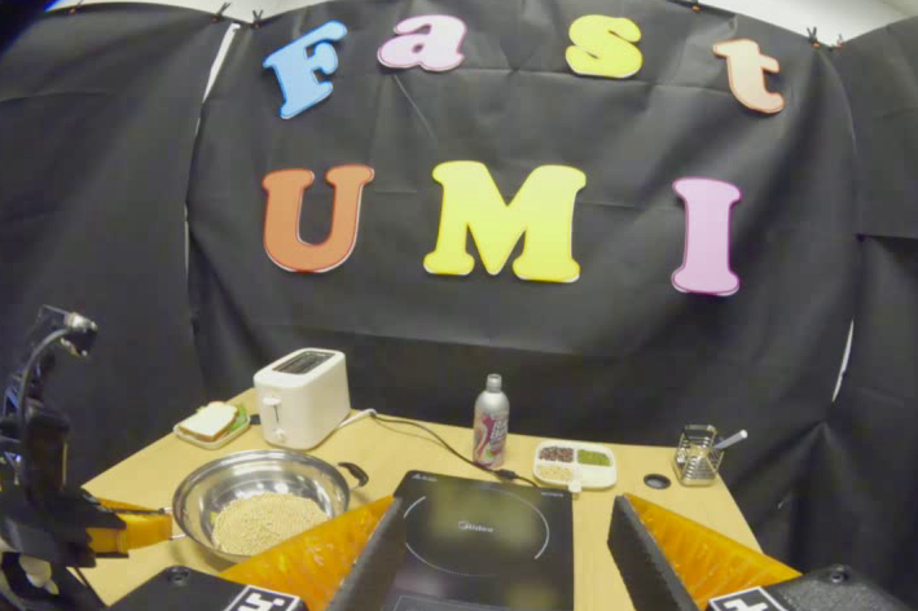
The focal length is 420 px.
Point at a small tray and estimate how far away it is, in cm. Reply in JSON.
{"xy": [594, 475], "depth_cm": 70.5}
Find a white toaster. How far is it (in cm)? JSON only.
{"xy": [301, 385], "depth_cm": 70.6}
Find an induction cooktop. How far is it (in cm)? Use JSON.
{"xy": [479, 596], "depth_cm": 38.5}
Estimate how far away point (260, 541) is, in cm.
43.8
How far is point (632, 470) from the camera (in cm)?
74.2
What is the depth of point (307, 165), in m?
0.917
